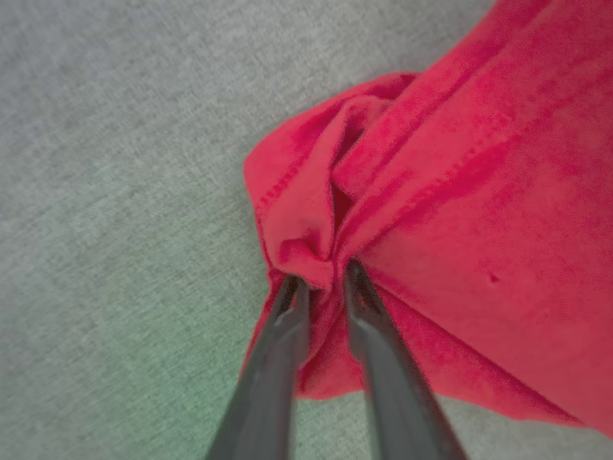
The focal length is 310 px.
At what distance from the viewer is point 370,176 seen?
0.089 meters

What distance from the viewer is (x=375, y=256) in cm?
9.6

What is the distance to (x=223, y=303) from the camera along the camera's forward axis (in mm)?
100

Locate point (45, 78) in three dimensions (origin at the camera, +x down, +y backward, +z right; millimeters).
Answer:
(-46, -96, -80)

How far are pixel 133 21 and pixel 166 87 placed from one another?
2.3 cm

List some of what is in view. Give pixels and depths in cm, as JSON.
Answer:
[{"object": "garment", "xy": [496, 192], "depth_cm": 9.3}]

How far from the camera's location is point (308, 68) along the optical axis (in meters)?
0.092

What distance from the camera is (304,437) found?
10.4 centimetres

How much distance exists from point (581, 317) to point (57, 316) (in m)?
0.170

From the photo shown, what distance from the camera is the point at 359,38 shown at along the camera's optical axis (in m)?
0.091

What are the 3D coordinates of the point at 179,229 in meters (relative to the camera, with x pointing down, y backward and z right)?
(0.000, -0.098, -0.038)

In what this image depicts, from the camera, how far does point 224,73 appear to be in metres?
0.093

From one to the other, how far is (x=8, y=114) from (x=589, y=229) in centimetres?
18.8

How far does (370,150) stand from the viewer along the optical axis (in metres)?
0.087

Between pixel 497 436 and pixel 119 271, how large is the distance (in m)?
0.142
